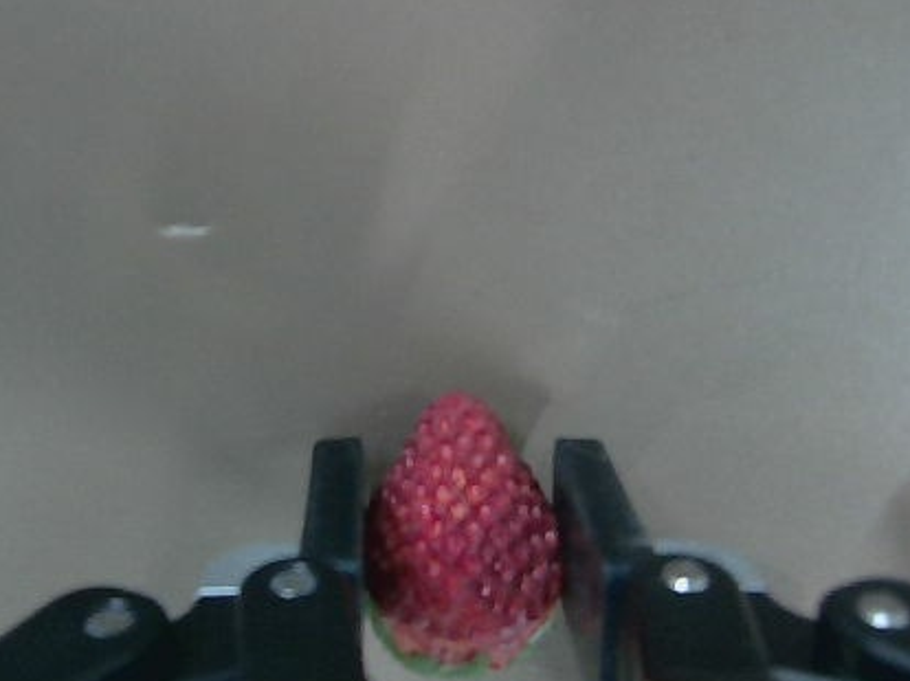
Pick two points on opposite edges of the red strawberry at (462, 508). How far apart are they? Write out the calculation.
Real size ≈ 3.7 cm
Endpoints: (462, 394), (462, 666)
Size in pixels = 666 − 394 = 272 px
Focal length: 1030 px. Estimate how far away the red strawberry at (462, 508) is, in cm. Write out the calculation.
Distance = focal length × real size / size in pixels = 1030 × 3.7 / 272 = 14.0 cm
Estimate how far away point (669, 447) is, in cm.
16.0
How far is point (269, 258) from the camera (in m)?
0.138
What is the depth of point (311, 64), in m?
0.125
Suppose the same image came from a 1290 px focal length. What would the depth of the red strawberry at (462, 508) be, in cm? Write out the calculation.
Distance = focal length × real size / size in pixels = 1290 × 3.7 / 272 = 17.5 cm
